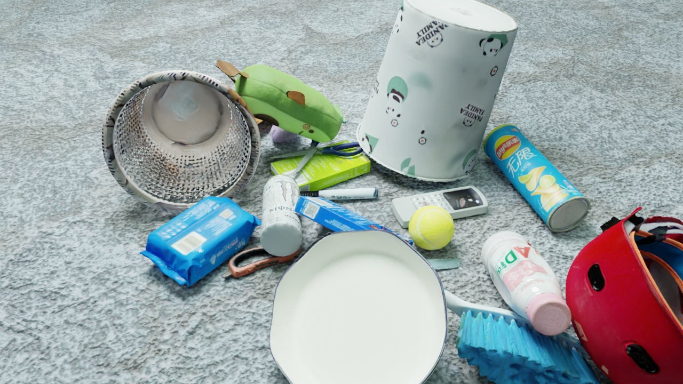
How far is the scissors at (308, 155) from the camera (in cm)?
87.1
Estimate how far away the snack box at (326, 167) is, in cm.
85.8
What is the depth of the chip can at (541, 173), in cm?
80.6
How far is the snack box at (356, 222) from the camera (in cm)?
69.4
